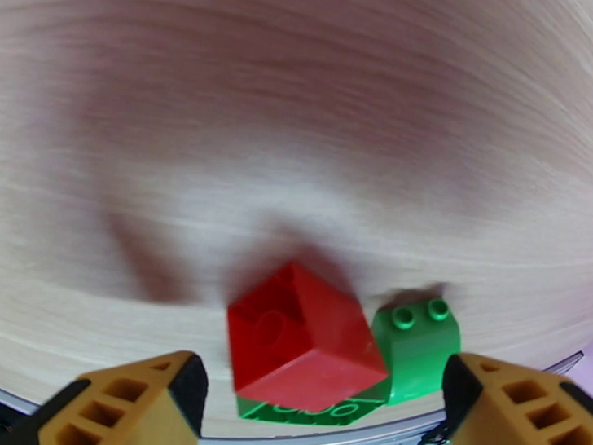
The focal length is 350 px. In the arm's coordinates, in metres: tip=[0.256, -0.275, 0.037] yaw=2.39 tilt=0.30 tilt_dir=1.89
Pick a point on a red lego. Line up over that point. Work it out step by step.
Red lego: at (304, 348)
Spot straight below the gripper: (330, 373)
Offset right in the picture ≈ -0.007 m
Offset up in the picture ≈ 0.016 m
Picture right, in the arm's axes = (cos(yaw), sin(yaw)) = (cos(2.39), sin(2.39)) = (-0.731, 0.683)
Picture up, in the arm's axes = (-sin(yaw), cos(yaw)) = (-0.683, -0.731)
Move = offset right * picture right + offset up * picture up = -0.007 * (-0.731, 0.683) + 0.016 * (-0.683, -0.731) = (-0.006, -0.016) m
New position = tip + move = (0.256, -0.275) + (-0.006, -0.016) = (0.250, -0.291) m
Distance to move = sqrt((-0.006)^2 + (-0.016)^2) = 0.017 m
Lined up already (within 0.02 m)? 0.017 < 0.02, so yes
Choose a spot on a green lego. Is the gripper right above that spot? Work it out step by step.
Green lego: at (417, 334)
Spot straight below the gripper: (330, 373)
Offset right in the picture ≈ 0.040 m
Offset up in the picture ≈ -0.019 m (measured parallel to the ground, though from here the point appears above the landing spot)
Picture right, in the arm's axes = (cos(yaw), sin(yaw)) = (cos(2.39), sin(2.39)) = (-0.731, 0.683)
Picture up, in the arm's axes = (-sin(yaw), cos(yaw)) = (-0.683, -0.731)
Move = offset right * picture right + offset up * picture up = 0.040 * (-0.731, 0.683) + (-0.019) * (-0.683, -0.731) = (-0.016, 0.041) m
New position = tip + move = (0.256, -0.275) + (-0.016, 0.041) = (0.240, -0.234) m
Distance to move = sqrt((-0.016)^2 + 0.041^2) = 0.044 m
Lined up (within 0.02 m)? 0.044 >= 0.02, so no
